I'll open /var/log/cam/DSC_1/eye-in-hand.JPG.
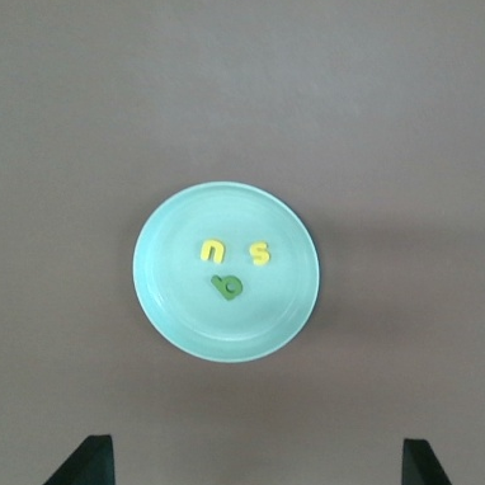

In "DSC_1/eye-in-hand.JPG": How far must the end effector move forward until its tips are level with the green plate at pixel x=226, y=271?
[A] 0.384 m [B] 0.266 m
A

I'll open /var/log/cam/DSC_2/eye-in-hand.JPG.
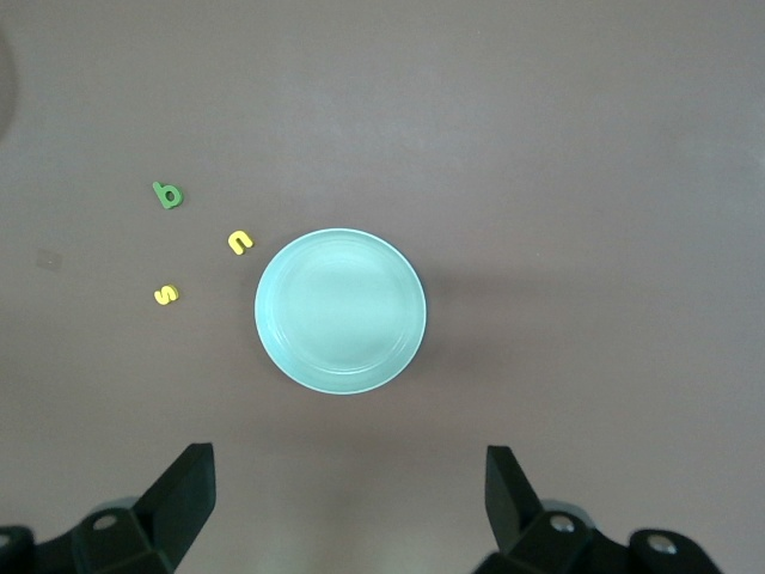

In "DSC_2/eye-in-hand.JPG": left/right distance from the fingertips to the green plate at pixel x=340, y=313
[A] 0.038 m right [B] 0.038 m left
B

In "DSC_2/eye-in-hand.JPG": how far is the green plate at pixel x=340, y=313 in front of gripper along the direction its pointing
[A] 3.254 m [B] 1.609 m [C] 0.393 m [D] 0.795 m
C

